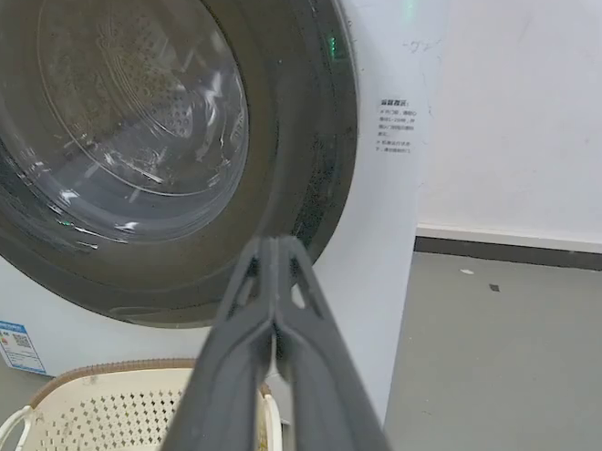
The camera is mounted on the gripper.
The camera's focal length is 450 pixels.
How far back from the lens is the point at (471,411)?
about 0.706 metres
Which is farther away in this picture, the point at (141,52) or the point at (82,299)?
the point at (82,299)
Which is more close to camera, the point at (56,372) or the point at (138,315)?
the point at (138,315)
